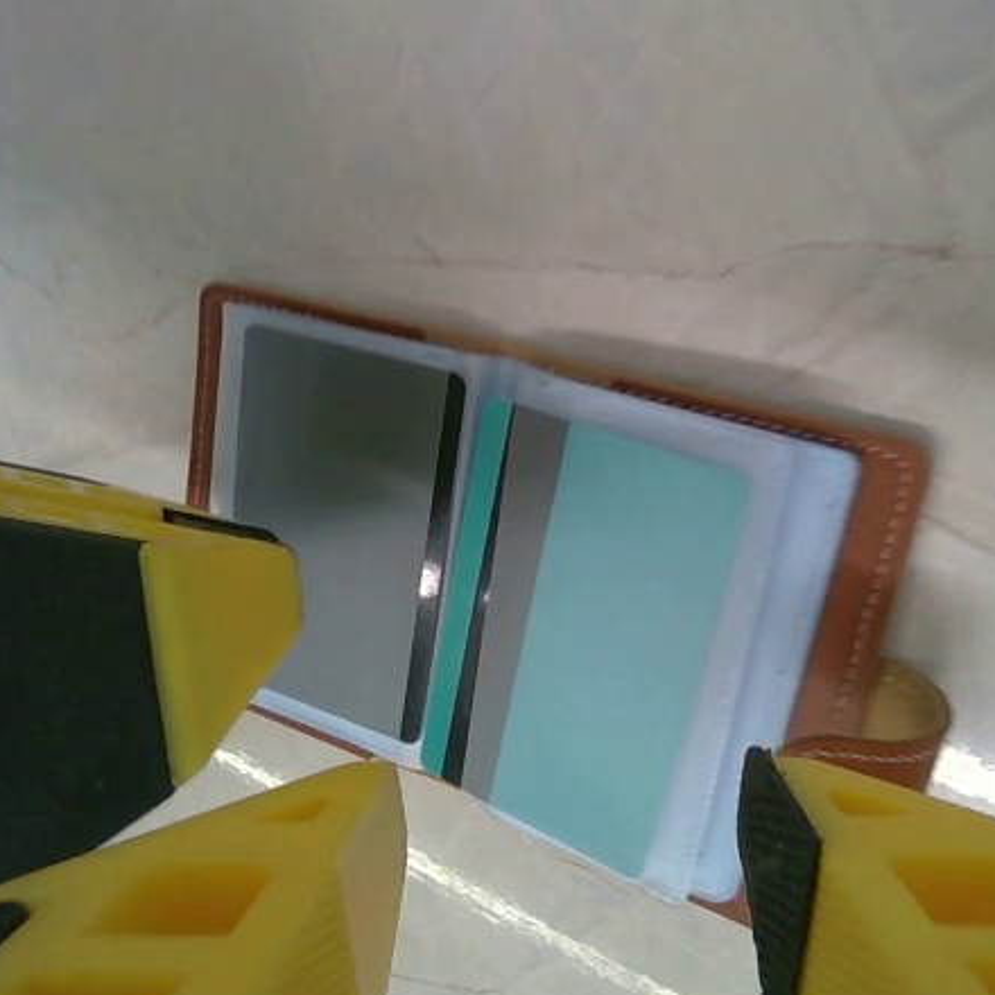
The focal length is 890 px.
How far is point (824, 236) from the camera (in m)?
0.153
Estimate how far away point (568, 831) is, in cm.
18.5
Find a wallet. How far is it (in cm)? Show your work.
Pixel: (589, 582)
Edge pixels: (509, 818), (605, 369)
Span in the image = sqrt((605 - 509)^2 + (818 - 369)^2) = 459 px
Physical span: about 9.7 cm
Depth = focal length * physical span / span in the image = 890 * 9.7 / 459 = 18.8 cm
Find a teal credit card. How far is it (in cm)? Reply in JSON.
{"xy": [613, 530], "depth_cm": 16.8}
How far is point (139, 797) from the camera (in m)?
0.121
